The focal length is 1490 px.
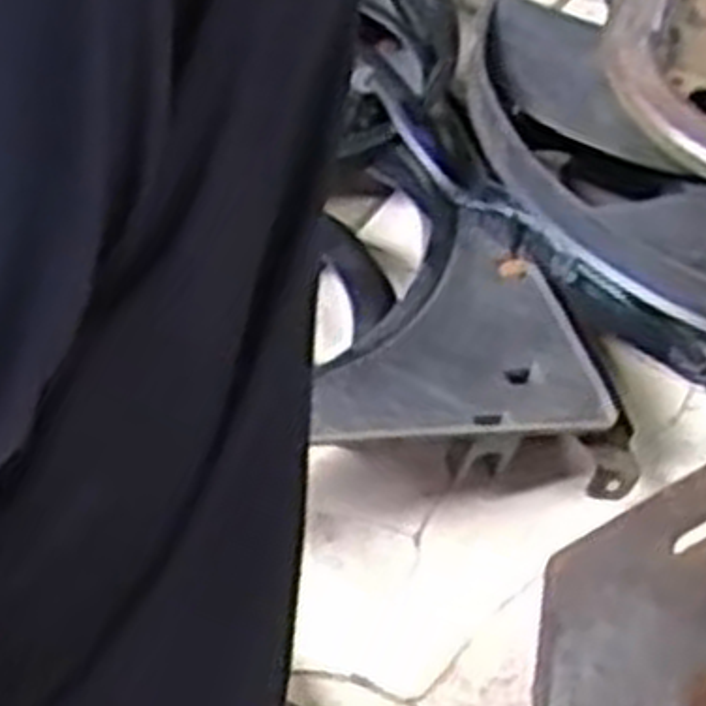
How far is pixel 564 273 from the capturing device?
0.74m

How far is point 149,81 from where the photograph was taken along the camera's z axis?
290mm

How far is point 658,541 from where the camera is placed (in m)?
0.62

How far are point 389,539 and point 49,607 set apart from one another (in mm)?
380

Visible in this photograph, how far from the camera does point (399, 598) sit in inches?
27.14

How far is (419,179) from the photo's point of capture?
0.80 metres

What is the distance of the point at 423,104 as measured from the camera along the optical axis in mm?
856

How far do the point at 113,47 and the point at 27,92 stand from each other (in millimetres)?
18

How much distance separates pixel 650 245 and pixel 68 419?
1.395ft

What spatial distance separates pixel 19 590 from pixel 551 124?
0.51 metres

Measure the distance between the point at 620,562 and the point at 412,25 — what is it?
15.34 inches

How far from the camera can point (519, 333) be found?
2.391 feet

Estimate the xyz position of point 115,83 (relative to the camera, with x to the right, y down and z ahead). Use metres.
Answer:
(-0.044, -0.051, 0.290)

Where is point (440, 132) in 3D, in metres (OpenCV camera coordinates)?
(0.050, -0.126, 0.858)

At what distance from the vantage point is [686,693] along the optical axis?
56.5 centimetres

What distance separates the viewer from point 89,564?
1.111 feet

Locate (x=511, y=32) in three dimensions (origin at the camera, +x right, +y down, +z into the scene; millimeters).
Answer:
(86, -173, 806)
